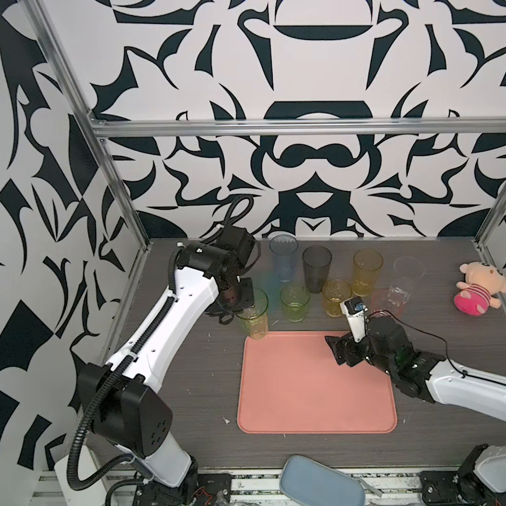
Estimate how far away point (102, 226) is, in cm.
104.7
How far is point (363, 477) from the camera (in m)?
0.778
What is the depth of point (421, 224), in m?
1.243
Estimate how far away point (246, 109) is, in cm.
94.0
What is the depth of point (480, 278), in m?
1.056
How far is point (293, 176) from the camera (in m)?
1.101
